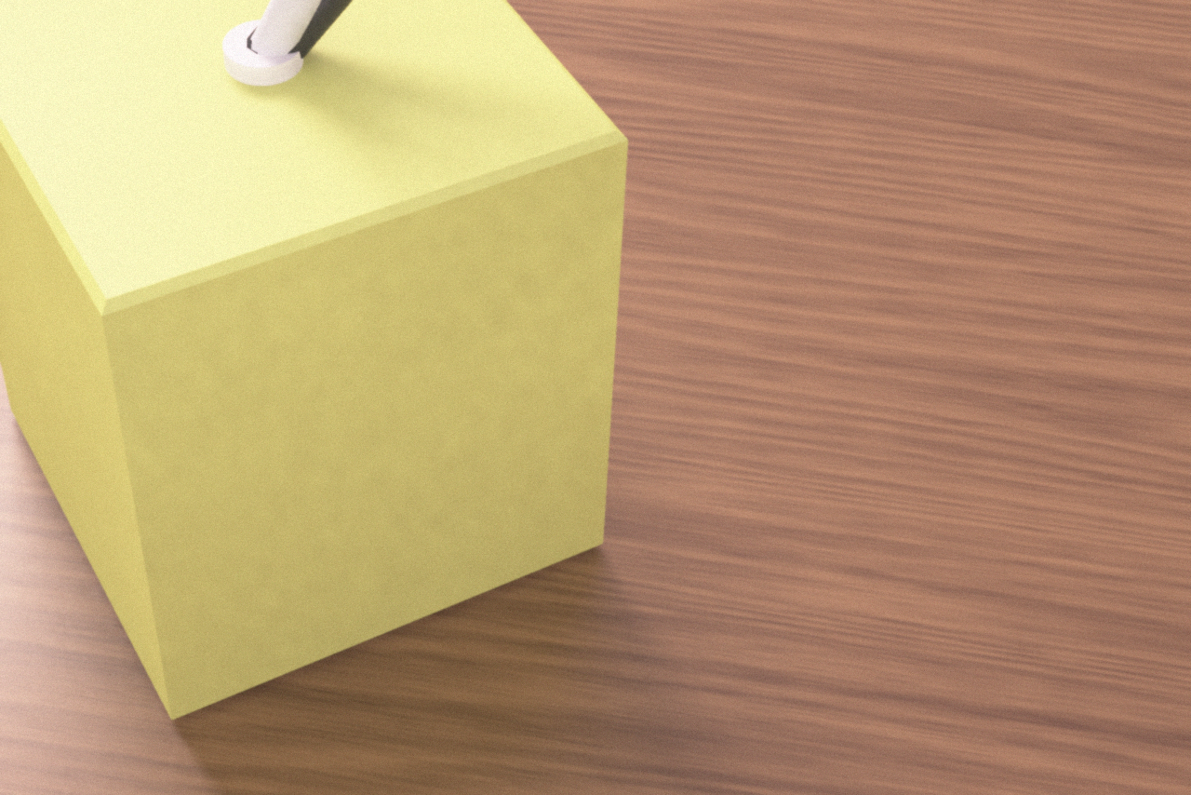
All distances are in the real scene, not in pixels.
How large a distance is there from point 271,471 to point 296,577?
0.04 m

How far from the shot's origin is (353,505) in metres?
0.51

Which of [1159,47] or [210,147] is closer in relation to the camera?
[210,147]

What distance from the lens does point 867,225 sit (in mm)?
669

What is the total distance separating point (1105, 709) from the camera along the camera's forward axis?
1.792 ft

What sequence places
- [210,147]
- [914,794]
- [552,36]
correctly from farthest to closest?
[552,36], [914,794], [210,147]

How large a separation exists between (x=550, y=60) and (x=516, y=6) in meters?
0.26

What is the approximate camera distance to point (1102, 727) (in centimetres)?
54.3

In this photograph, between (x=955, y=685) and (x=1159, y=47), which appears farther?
(x=1159, y=47)

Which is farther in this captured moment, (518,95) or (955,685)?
(955,685)

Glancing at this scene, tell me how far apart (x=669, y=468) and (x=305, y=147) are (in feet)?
0.55

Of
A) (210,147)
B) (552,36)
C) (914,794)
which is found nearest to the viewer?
(210,147)

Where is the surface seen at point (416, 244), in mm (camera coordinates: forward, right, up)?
(465, -38, 32)

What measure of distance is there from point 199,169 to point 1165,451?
28.9cm

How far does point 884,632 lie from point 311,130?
0.655 ft

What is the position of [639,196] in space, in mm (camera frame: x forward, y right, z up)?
(674, 14, 62)

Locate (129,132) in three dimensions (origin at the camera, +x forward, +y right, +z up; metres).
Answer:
(0.469, -0.100, 0.057)

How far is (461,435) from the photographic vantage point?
1.690 feet

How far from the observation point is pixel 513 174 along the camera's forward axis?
467mm

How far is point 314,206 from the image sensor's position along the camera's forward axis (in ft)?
1.49

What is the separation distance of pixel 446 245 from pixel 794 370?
18.0 cm

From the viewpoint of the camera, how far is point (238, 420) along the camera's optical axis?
0.47 metres

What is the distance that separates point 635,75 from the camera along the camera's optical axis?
71.6 centimetres
